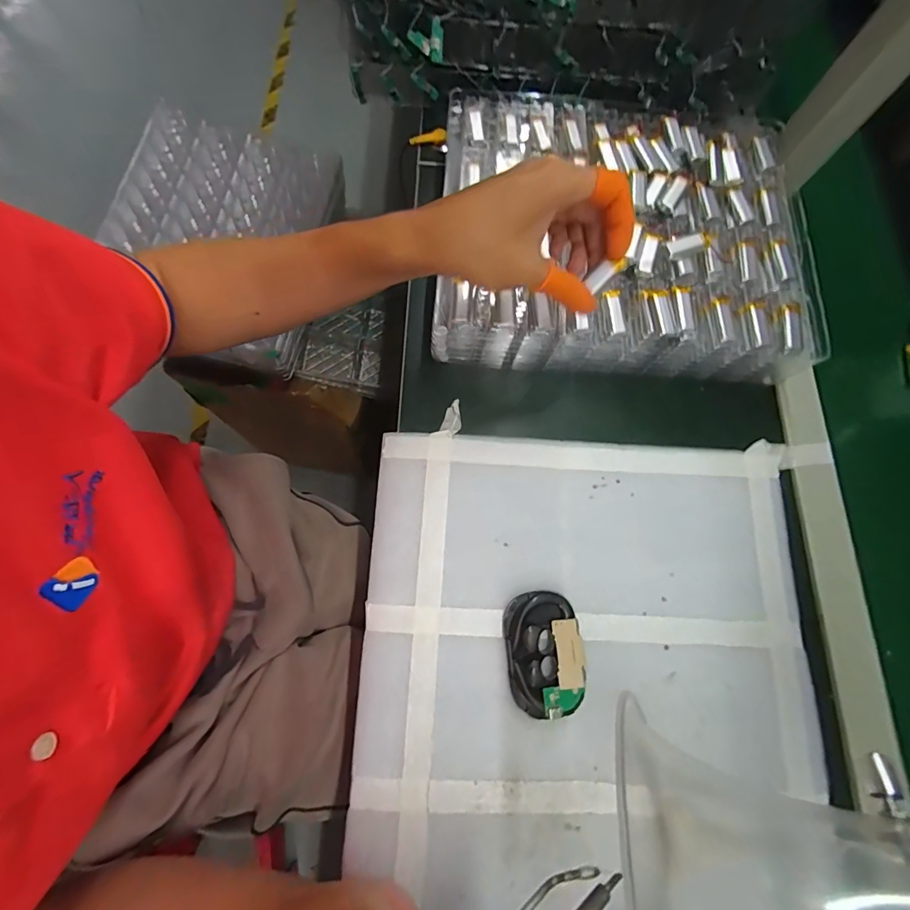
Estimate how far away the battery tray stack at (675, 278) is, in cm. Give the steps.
Edges: (434, 295), (820, 297)
Real size ~ 35.7 cm
Size in pixels = sqrt((820 - 434)**2 + (297 - 295)**2) = 386 px
Focal length ~ 430 px
Distance = focal length * real size / size in pixels = 430 * 35.7 / 386 = 39.8 cm
